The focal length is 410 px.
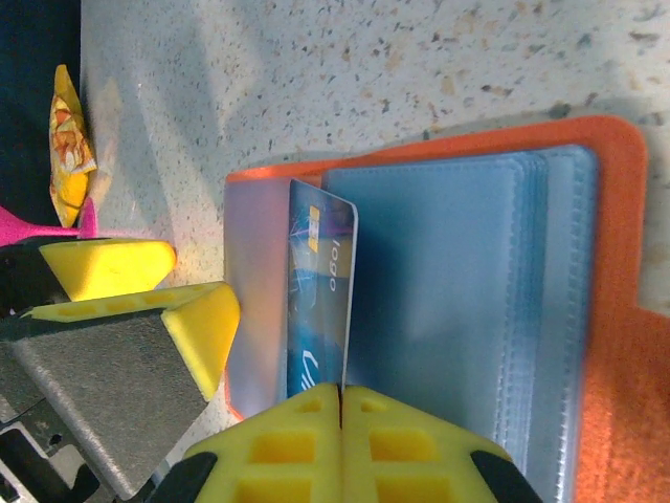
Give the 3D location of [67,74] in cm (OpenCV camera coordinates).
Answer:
(-28.7, -19.3, 43.3)

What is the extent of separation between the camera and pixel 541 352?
0.073m

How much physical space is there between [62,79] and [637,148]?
0.524m

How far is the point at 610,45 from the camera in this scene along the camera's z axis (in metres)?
0.070

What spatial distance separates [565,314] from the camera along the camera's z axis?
0.233ft

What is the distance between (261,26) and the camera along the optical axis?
16.0 centimetres

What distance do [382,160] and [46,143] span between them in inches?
23.49

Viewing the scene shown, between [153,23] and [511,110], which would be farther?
[153,23]

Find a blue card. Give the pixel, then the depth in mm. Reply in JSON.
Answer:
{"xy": [318, 303], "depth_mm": 103}

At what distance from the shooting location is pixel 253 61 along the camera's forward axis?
165 millimetres

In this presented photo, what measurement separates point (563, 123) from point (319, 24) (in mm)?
89

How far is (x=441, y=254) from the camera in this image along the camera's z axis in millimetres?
85

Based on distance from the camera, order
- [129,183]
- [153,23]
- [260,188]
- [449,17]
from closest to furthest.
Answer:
[449,17]
[260,188]
[153,23]
[129,183]

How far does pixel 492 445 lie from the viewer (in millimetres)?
65

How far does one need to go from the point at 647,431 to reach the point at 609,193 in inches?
1.54

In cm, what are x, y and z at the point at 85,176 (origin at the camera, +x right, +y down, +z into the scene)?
(-26.0, -8.2, 42.0)

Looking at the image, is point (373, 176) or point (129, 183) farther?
point (129, 183)

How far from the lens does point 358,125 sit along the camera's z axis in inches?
4.65
